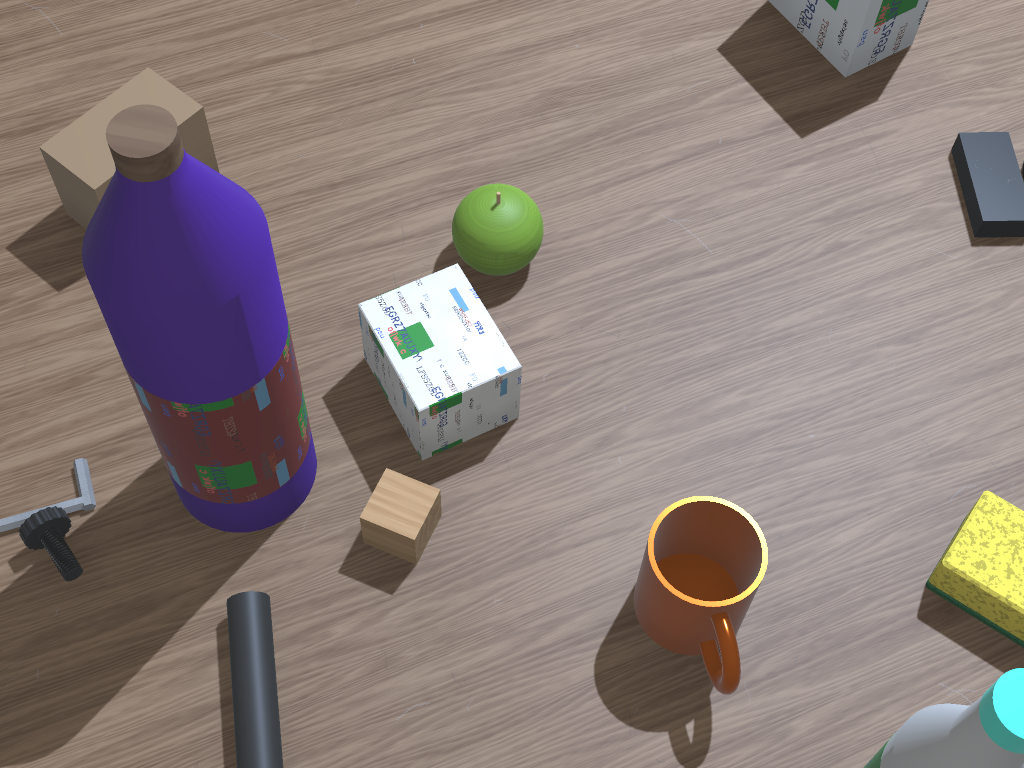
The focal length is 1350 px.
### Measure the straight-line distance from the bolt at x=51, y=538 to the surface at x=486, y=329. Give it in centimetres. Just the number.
28.5

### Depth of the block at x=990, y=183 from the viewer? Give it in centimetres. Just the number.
95.1

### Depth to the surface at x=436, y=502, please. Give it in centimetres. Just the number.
80.1

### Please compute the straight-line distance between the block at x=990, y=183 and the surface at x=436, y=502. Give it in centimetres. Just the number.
46.1

